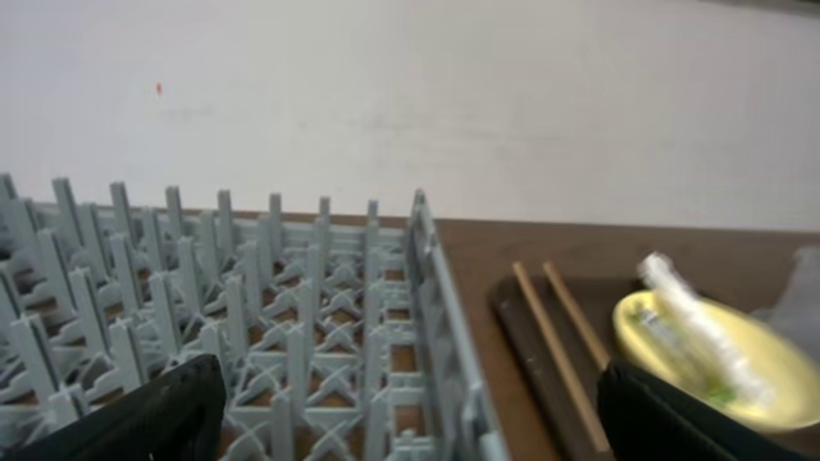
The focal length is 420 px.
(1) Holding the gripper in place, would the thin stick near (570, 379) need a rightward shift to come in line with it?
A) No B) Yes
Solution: A)
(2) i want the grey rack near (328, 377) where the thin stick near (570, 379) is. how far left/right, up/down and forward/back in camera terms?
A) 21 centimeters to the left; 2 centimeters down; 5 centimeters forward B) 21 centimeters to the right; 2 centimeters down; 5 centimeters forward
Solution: B)
